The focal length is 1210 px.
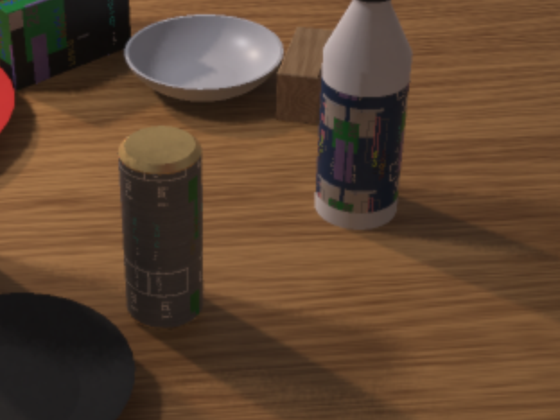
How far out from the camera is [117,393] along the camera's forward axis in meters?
0.740

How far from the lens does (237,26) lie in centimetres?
112.8

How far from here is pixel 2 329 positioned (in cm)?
79.6

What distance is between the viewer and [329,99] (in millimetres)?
867

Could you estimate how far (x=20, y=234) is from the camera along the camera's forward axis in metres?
0.898

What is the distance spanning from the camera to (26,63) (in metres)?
1.066

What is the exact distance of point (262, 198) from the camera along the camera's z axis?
946 millimetres

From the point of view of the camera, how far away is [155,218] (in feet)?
2.483

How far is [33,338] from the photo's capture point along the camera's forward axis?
0.794 metres
